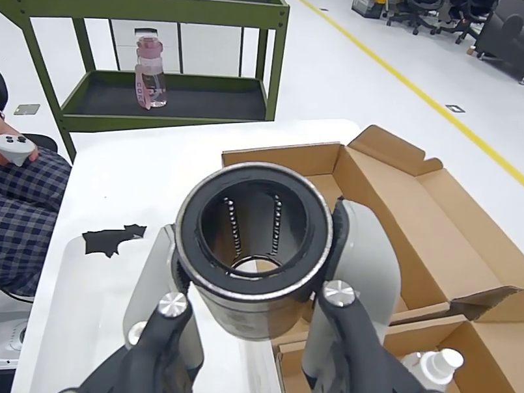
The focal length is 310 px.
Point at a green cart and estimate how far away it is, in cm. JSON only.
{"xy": [102, 103], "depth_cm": 102.1}
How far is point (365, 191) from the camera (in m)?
0.48
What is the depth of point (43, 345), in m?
0.34
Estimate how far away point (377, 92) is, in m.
2.17
